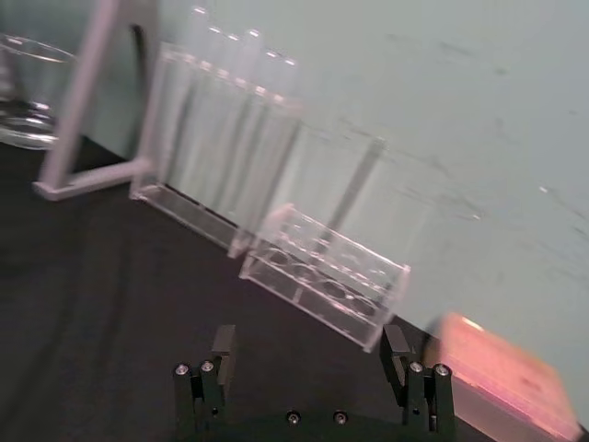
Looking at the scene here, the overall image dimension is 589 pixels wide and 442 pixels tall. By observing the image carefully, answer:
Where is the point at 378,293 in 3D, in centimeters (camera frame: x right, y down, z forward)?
(10.1, 8.5, 42.4)

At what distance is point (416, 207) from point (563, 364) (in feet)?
0.748

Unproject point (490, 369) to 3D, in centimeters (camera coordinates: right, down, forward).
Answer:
(18.1, 13.5, 32.7)

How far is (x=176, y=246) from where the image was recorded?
15.50 inches

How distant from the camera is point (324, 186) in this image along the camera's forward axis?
0.428 m

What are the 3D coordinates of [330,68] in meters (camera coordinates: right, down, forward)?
(0.041, -0.164, 0.387)

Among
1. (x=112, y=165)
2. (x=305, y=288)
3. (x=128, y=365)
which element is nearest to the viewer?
(x=128, y=365)

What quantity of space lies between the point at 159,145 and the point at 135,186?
5.8 centimetres

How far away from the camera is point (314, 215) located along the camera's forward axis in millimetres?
443

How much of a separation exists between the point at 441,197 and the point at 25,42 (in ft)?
1.807

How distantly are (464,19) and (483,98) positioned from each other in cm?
7.4

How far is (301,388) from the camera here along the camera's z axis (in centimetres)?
29.6

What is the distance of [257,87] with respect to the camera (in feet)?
1.220

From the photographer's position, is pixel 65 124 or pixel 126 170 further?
pixel 126 170

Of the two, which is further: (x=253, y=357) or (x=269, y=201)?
(x=269, y=201)

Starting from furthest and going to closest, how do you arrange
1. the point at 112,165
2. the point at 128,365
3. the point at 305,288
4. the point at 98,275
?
the point at 112,165 > the point at 305,288 > the point at 98,275 > the point at 128,365

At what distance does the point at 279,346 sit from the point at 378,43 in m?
0.310

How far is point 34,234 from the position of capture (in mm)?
330

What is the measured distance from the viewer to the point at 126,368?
0.253 meters

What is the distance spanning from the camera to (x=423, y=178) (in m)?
0.383

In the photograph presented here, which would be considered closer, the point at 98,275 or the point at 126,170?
the point at 98,275

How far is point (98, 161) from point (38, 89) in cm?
11.4

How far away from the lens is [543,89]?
1.058 ft
